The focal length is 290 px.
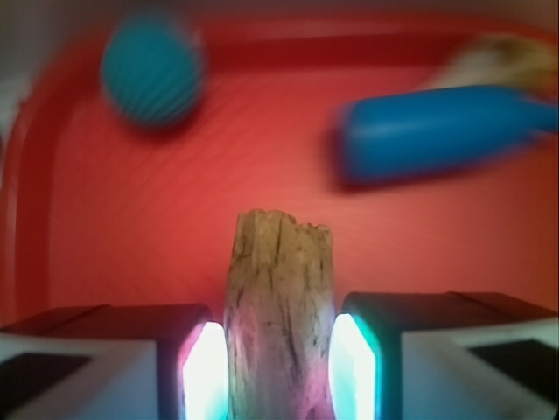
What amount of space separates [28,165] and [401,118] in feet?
0.574

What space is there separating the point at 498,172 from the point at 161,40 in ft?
0.554

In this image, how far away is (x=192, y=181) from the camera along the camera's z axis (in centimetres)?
13.9

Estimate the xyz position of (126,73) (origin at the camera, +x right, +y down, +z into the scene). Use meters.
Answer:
(-0.058, -0.058, 0.115)

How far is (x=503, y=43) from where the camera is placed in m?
0.128

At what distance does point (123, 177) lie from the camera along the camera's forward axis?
0.140 metres

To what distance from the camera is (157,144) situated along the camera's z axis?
0.142 meters

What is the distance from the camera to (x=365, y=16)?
0.425ft

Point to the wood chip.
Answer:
[280,279]

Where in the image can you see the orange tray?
(131,220)

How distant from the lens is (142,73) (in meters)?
0.115

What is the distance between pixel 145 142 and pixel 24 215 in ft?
0.228

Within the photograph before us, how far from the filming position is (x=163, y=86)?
118mm

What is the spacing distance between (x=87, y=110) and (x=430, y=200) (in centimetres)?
17.7

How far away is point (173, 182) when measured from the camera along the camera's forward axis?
0.139 meters

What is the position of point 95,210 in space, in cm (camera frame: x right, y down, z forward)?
(-8.4, -0.2, 13.9)
